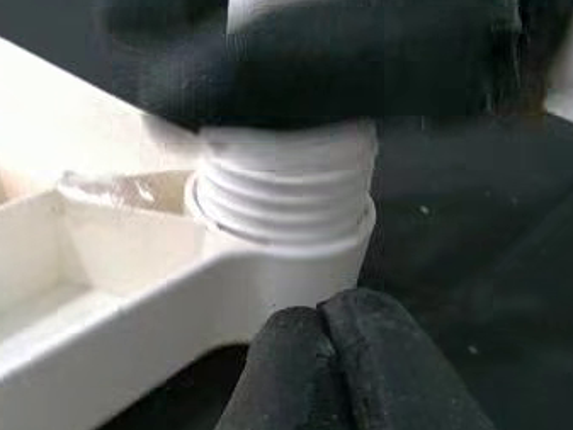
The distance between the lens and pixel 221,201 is nineteen centimetres.
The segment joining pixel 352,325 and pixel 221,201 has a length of eleven centimetres.
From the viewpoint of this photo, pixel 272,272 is twenty centimetres away.
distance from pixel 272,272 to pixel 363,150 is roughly four centimetres
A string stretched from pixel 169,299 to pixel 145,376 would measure two centimetres.
